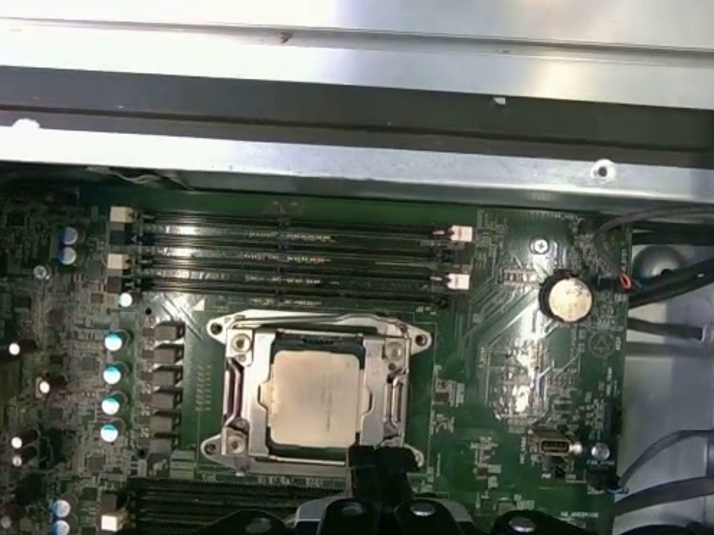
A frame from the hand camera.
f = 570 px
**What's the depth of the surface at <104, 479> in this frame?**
approximately 26.6 centimetres

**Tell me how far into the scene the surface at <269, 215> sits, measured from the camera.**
approximately 26.2 centimetres

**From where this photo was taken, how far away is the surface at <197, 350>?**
approximately 26.5 centimetres

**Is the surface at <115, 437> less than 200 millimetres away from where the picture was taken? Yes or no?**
no

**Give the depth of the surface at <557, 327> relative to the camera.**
approximately 27.1 centimetres

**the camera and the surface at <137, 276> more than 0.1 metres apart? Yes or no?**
yes

